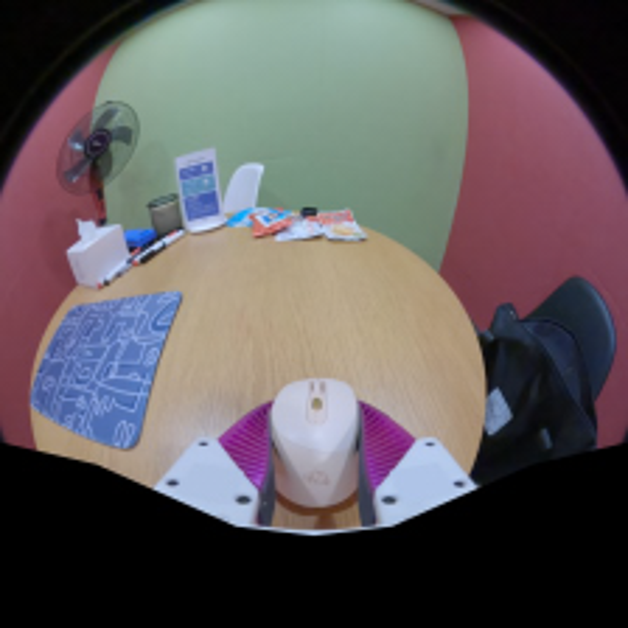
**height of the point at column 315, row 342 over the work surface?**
~0 mm

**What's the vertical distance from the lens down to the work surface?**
~200 mm

